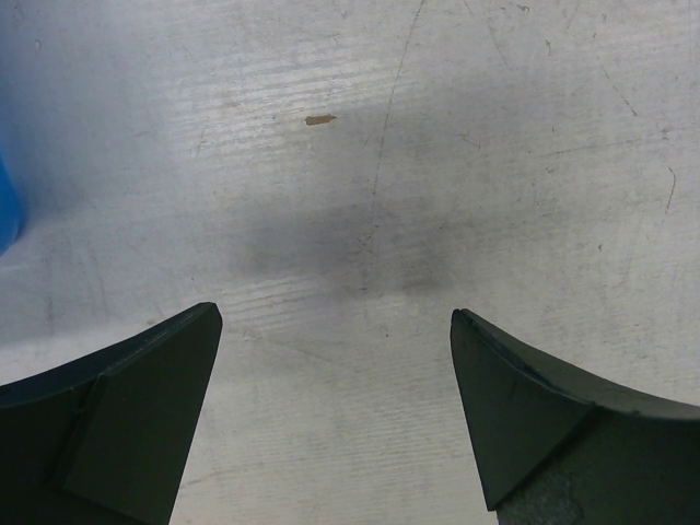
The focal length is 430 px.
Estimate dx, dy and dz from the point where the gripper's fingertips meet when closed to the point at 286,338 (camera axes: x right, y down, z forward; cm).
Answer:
(-2.5, 1.7, 6.0)

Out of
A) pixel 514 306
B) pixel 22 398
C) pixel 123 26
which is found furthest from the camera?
pixel 514 306

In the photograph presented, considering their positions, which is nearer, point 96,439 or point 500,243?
point 96,439

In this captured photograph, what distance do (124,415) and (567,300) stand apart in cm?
19.1

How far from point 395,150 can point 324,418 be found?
138mm

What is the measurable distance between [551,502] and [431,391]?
5.68 inches

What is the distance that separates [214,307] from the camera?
14.8 cm

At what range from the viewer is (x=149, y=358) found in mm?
100

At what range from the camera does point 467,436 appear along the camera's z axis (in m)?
0.227

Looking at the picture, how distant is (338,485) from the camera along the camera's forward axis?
236mm

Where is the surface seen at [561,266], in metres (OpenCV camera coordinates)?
(0.099, -0.001, 0.199)

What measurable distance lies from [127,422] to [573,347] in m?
0.200

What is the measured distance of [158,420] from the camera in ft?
0.341

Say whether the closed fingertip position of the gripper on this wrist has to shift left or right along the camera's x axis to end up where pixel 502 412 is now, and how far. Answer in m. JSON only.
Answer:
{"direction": "right", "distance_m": 0.041}

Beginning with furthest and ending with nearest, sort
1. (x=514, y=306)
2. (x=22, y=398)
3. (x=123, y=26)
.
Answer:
(x=514, y=306)
(x=123, y=26)
(x=22, y=398)

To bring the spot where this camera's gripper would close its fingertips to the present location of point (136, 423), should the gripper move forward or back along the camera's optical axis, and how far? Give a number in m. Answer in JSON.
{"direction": "back", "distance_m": 0.055}

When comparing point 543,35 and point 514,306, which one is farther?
point 514,306

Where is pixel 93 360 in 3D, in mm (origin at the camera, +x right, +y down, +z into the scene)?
(-56, 21, 94)

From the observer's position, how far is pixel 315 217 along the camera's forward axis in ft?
0.628

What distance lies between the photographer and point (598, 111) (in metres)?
0.178

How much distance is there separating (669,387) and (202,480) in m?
0.253

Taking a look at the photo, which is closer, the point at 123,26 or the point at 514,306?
the point at 123,26

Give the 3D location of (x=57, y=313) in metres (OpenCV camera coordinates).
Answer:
(-0.140, 0.022, 0.205)

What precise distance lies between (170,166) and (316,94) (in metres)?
0.070

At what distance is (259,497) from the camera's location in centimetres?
23.9

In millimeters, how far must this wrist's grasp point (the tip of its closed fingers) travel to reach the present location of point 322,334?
62

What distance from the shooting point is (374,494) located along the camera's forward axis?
0.238m
